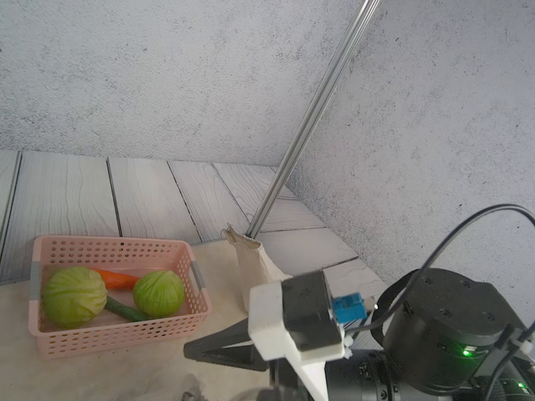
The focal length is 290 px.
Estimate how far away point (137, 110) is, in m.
0.539
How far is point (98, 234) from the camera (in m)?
0.609
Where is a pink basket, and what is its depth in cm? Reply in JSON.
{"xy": [135, 256], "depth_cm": 64.8}
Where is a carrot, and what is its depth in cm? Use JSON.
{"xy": [114, 280], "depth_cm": 59.6}
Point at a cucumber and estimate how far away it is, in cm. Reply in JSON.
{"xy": [132, 314], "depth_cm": 55.3}
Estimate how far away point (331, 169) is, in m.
0.878
